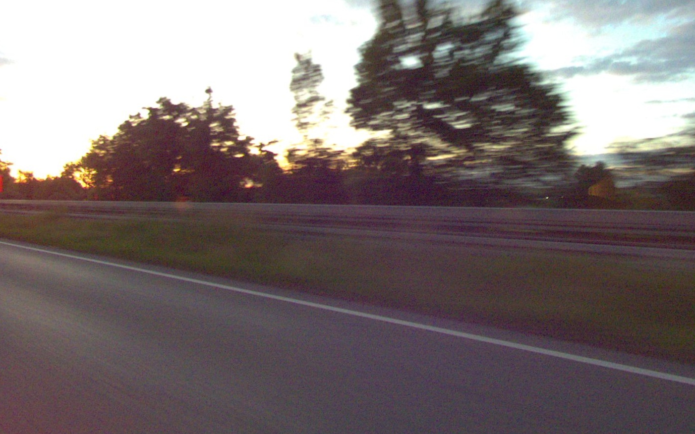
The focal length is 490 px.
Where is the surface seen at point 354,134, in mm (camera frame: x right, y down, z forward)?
(344, -4128, 25215)

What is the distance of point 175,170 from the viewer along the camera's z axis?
38.3 metres

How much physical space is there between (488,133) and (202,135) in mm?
20491

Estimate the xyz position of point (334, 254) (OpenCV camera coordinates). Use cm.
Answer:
(-23, 64, 874)

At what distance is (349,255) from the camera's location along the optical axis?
347 inches

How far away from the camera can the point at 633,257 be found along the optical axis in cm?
643

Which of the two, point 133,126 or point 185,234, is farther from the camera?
point 133,126

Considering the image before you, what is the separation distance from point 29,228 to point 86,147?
30.7 m

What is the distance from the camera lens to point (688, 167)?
1737 cm

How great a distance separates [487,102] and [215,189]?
2085 cm

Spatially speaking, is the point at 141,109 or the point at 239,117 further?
the point at 141,109

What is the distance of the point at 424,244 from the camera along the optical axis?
8149 millimetres

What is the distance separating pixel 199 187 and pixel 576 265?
32.4m

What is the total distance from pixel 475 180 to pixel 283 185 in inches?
480

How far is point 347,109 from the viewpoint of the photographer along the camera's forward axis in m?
26.3

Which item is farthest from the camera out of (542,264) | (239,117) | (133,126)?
(133,126)

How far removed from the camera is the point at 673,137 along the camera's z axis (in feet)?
56.7

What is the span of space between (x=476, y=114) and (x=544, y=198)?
14.1 ft

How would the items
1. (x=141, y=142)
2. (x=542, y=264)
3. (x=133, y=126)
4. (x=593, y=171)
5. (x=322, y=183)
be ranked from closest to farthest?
(x=542, y=264) < (x=593, y=171) < (x=322, y=183) < (x=141, y=142) < (x=133, y=126)

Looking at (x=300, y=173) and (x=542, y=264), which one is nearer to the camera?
(x=542, y=264)

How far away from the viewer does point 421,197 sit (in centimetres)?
2360

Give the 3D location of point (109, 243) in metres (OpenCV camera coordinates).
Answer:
(-5.99, 0.63, 12.37)

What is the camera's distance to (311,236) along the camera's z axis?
425 inches
